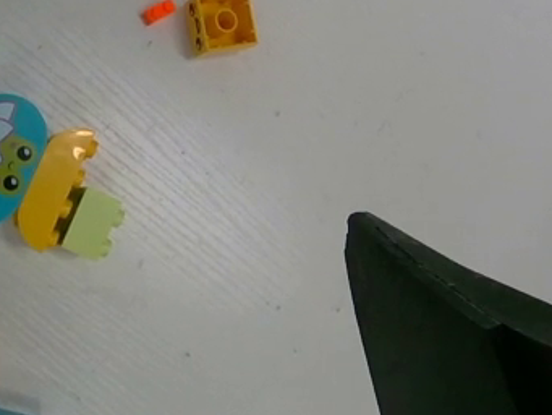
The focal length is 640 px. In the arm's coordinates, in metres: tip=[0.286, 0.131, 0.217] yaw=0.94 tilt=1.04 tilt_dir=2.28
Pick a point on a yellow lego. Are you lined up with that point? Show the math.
Yellow lego: at (220, 17)
Where the gripper would land if it went straight down: (50, 228)
Offset right in the image ≈ 0.094 m
Offset up in the image ≈ 0.115 m
Image right, in the arm's axes = (cos(yaw), sin(yaw)) = (cos(0.94), sin(0.94)) = (0.590, 0.808)
Image up, in the arm's axes = (-sin(yaw), cos(yaw)) = (-0.808, 0.590)
Move = offset right × image right + offset up × image up = 0.094 × (0.590, 0.808) + 0.115 × (-0.808, 0.590) = (-0.037, 0.144) m
Goal = tip + move = (0.286, 0.131) + (-0.037, 0.144) = (0.249, 0.275) m
Distance to move = √((-0.037)² + 0.144²) = 0.149 m
Lined up (within 0.02 m)? 0.149 ≥ 0.02, so no
